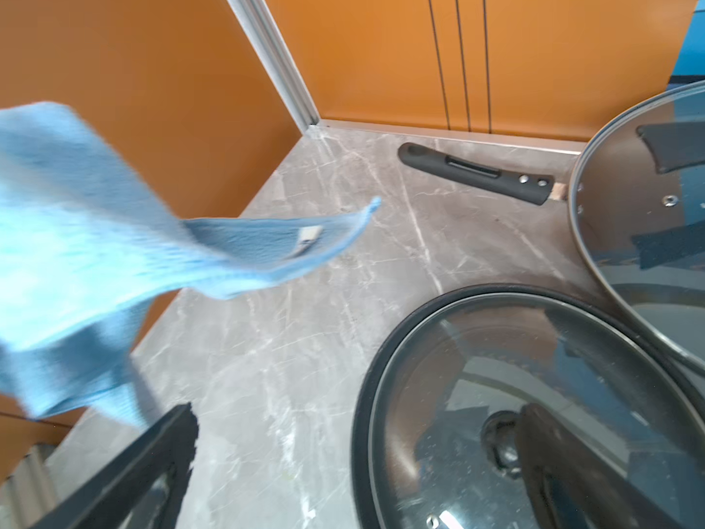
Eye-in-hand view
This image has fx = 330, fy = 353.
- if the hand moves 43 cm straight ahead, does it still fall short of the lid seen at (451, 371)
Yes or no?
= No.
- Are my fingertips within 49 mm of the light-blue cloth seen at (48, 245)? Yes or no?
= No.
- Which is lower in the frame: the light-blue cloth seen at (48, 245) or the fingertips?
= The fingertips.
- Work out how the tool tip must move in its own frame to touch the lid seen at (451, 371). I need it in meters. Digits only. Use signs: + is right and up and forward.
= [+0.098, -0.183, +0.186]
